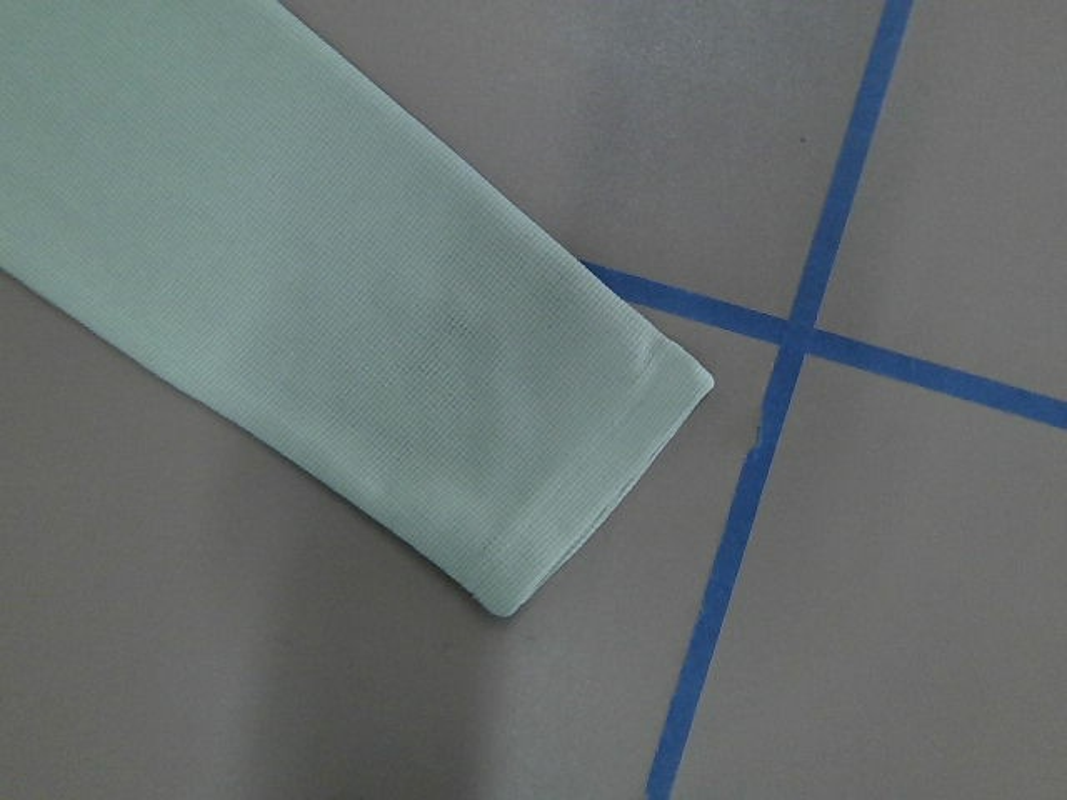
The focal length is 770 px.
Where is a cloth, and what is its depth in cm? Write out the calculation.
Location: (220, 199)
Endpoints: (208, 404), (409, 117)
Size in pixels = sqrt((409 - 208)**2 + (404 - 117)**2) = 350 px
Actual size ~ 13.4 cm
Depth = focal length * actual size / size in pixels = 770 * 13.4 / 350 = 29.5 cm
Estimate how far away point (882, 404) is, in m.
0.29
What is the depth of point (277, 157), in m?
0.30
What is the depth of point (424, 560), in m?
0.30
